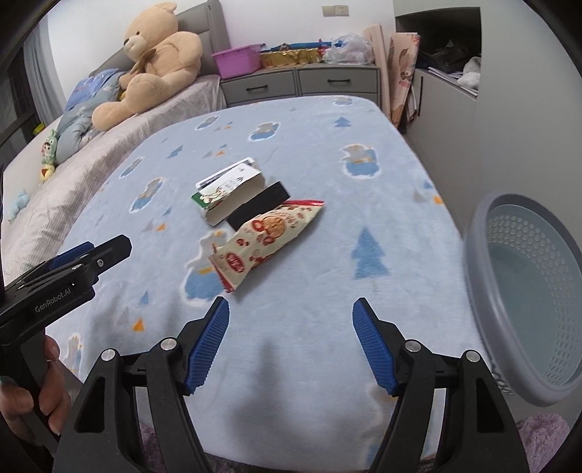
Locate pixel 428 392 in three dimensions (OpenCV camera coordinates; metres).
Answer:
(0.043, 0.046, 0.048)

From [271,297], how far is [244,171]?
0.502 ft

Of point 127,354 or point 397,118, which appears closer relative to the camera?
point 127,354

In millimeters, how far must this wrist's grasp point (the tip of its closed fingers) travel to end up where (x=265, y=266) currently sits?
73

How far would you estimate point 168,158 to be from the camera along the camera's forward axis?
39.6cm

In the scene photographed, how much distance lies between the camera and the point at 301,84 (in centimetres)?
103.9

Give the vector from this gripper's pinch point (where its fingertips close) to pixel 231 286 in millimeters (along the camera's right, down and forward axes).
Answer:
(-48, -3, 39)

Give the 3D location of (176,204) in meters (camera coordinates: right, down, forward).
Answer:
(-0.160, -0.055, 0.280)

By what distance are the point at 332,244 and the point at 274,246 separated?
52 mm

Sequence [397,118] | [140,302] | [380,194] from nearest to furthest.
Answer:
[140,302]
[380,194]
[397,118]

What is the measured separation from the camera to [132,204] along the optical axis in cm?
31.0

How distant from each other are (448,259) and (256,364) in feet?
0.617

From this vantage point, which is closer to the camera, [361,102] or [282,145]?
[282,145]

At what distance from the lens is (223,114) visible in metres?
0.523

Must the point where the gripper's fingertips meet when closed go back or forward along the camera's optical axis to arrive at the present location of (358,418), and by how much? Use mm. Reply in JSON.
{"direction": "back", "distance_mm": 20}

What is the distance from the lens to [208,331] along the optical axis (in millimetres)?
86

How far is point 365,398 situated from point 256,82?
1.416 meters

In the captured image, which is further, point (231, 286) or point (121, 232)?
point (121, 232)

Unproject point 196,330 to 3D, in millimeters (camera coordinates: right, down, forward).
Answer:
(-40, 36, 83)

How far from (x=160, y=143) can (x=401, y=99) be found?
1.274 m

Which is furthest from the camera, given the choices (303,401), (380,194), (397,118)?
(397,118)

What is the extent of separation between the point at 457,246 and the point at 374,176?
13.2 centimetres

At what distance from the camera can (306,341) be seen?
0.493 feet

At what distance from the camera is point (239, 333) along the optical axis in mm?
161

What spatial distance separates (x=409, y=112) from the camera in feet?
3.395

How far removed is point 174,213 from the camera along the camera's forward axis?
10.60 inches

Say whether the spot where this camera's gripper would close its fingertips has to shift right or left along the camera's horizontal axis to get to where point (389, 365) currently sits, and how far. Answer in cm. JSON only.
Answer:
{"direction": "right", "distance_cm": 3.4}
